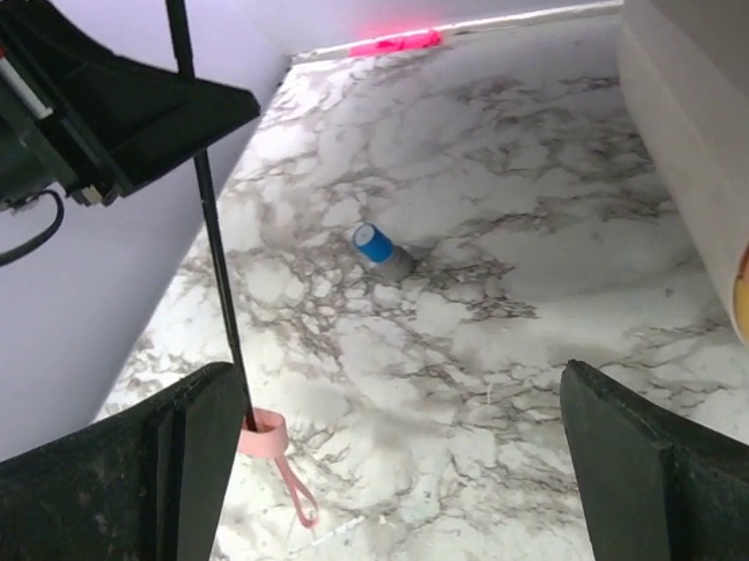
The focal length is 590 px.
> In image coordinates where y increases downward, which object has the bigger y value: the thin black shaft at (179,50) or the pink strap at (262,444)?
The pink strap
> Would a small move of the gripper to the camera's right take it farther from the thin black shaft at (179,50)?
Yes
